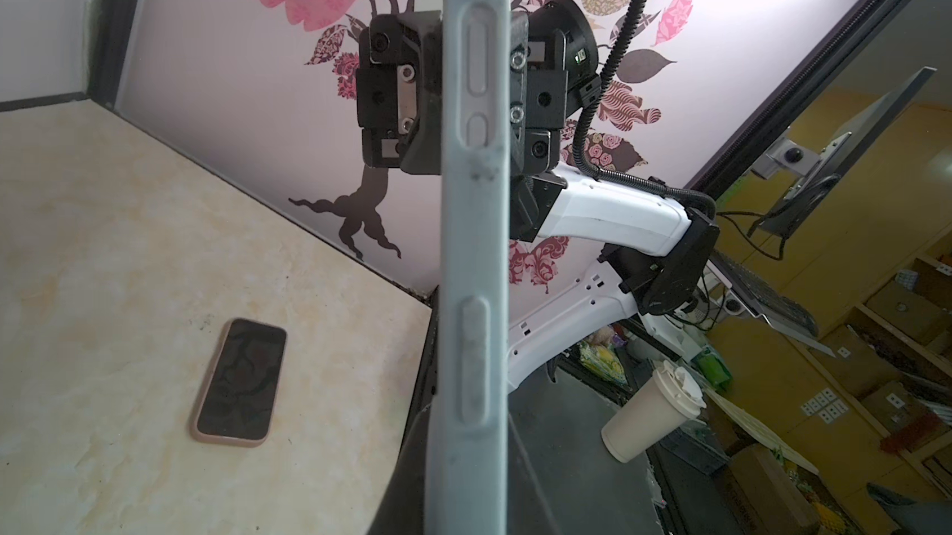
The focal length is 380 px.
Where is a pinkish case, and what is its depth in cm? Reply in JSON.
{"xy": [240, 382], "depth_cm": 43.6}
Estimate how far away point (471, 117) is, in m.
0.058
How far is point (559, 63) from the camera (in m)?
0.189
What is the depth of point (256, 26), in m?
0.663
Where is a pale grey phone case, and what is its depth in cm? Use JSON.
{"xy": [474, 244], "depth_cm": 5.7}
